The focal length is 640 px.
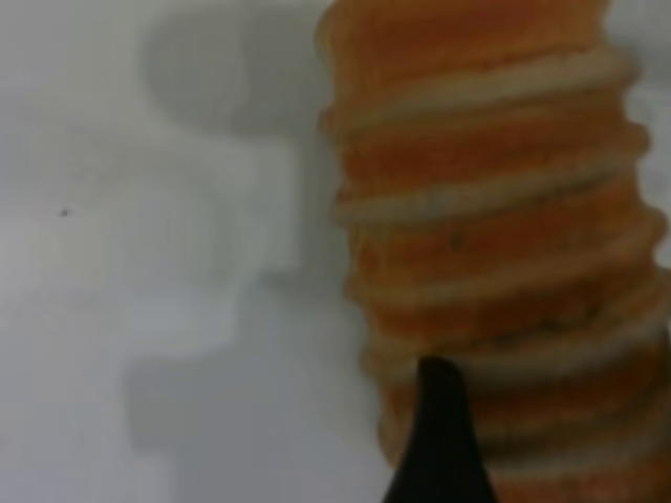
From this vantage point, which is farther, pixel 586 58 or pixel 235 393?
pixel 235 393

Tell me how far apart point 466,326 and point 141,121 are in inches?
3.37

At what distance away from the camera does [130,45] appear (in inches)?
5.63

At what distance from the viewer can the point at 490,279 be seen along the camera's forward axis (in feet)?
0.37

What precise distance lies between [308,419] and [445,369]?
5.3 cm

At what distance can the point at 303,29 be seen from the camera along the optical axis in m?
0.14

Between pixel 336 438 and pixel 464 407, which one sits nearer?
pixel 464 407

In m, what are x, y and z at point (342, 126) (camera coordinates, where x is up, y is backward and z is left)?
(0.025, -0.121, 0.000)

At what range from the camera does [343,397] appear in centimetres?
15.9

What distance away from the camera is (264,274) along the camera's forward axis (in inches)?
6.02

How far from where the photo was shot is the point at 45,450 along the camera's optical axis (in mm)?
155

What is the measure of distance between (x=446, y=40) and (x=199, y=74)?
0.06m

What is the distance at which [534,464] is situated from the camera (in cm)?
11.7

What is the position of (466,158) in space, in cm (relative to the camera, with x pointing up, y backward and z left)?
(1.7, -11.0, -2.1)

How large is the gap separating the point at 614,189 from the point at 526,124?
20 millimetres

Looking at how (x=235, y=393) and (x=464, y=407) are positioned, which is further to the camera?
(x=235, y=393)

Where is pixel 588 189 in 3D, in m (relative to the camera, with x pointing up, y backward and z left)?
(0.012, -0.112, -0.042)

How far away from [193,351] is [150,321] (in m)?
0.01

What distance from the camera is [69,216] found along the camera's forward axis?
14.8cm

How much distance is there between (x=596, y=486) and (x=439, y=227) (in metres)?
0.06

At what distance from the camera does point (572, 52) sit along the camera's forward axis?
10.9 cm
